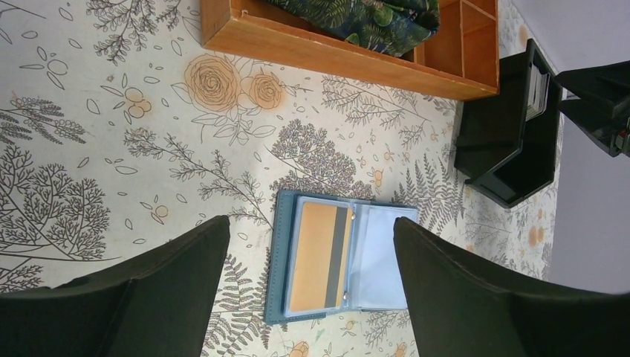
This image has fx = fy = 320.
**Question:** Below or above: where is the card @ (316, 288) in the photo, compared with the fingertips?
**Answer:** below

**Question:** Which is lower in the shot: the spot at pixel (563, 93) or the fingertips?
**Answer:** the fingertips

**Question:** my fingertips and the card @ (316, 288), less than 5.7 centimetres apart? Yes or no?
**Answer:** no

